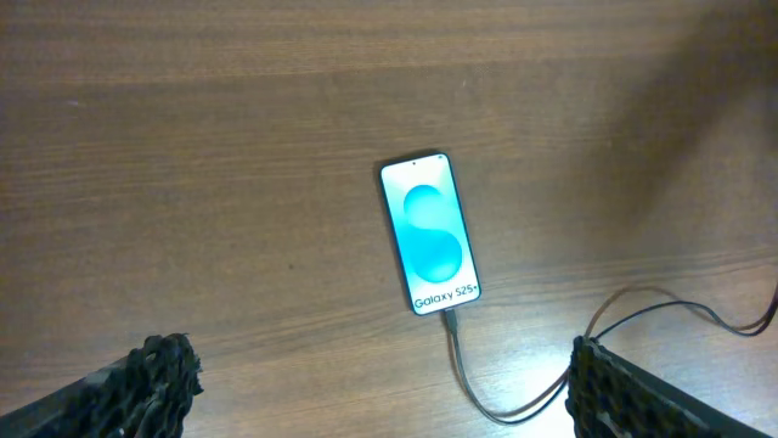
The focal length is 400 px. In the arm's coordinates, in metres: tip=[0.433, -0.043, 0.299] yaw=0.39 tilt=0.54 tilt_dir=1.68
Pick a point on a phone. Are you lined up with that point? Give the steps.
Phone: pixel (417, 180)
Going straight down, the gripper lands at: (338, 270)
Gap right in the picture ≈ 0.078 m
Gap up in the picture ≈ 0.091 m
Picture right, in the arm's axes = (cos(yaw), sin(yaw)) = (cos(0.39), sin(0.39)) = (0.925, 0.380)
Picture up, in the arm's axes = (-sin(yaw), cos(yaw)) = (-0.380, 0.925)
Move = gap right × picture right + gap up × picture up = 0.078 × (0.925, 0.380) + 0.091 × (-0.380, 0.925) = (0.038, 0.114) m
Goal = tip + move = (0.433, -0.043) + (0.038, 0.114) = (0.471, 0.071) m
Length of the move = √(0.038² + 0.114²) = 0.120 m
Lined up (within 0.02 m)? 0.120 ≥ 0.02, so no
